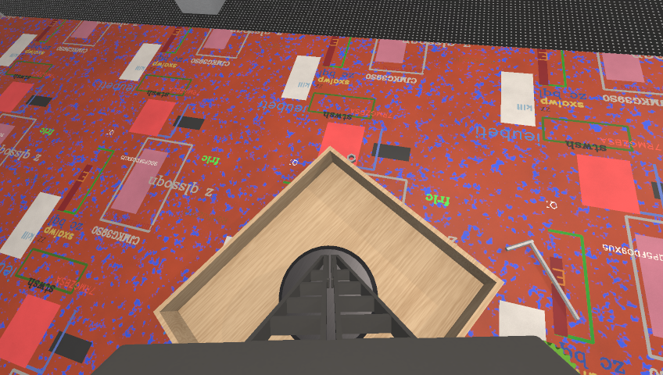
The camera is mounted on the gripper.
The hex key located at [547, 271] lies at roughly 24.1 centimeters from the camera.
From the viewpoint of this photo, the nut located at [352, 156] is 31.3 centimeters away.
Measured from the camera, the closer of pixel [388, 243] and pixel [153, 219] is pixel [388, 243].
The tray located at [348, 220] sits 28.1 centimeters from the camera.
Measured in 3D, the distance from pixel [559, 207] to the hex key located at [547, 271] is 6.9 centimeters.
Pixel [273, 25] has a depth from the camera of 183.4 centimeters.
From the camera's viewpoint, the closer of pixel [593, 91] and pixel [602, 321] is pixel [602, 321].
Pixel [593, 91] lies at a distance from the nut located at [352, 156] of about 29.3 centimeters.
